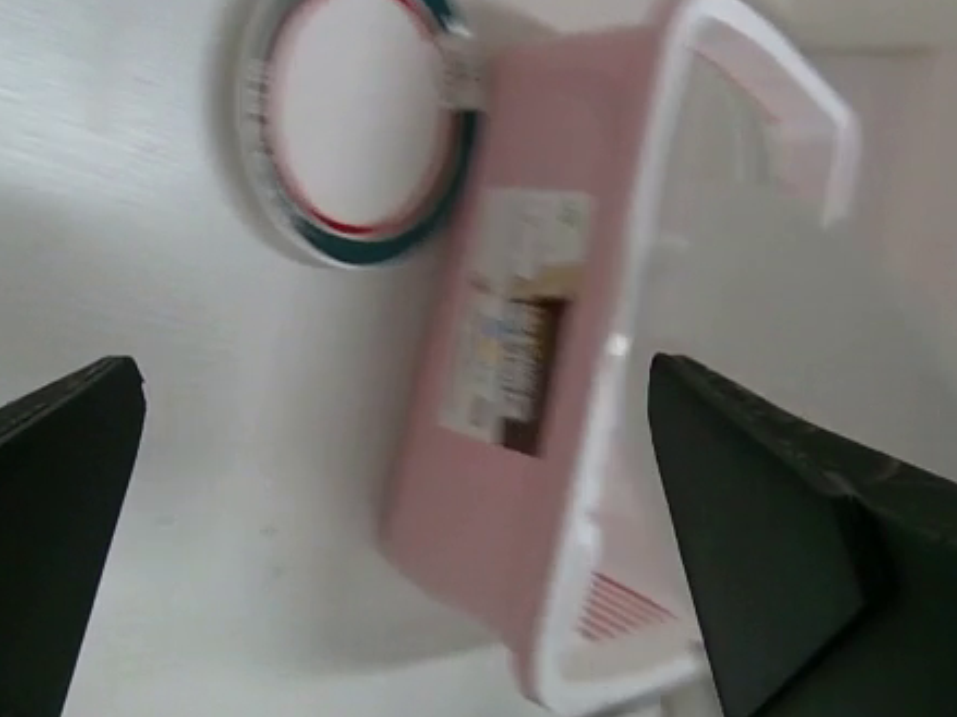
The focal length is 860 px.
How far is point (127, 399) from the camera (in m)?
0.15
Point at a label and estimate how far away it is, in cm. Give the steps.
Location: (530, 251)
Edges: (493, 443), (541, 190)
Size in pixels = √((541 - 493)² + (443 - 190)²) = 258 px
Actual size ≈ 14.8 cm
Distance from the camera = focal length × actual size / size in pixels = 860 × 14.8 / 258 = 49.3 cm
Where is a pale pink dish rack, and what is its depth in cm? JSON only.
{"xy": [515, 519], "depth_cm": 46.5}
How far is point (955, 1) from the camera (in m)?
0.75
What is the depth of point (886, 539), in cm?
7.4
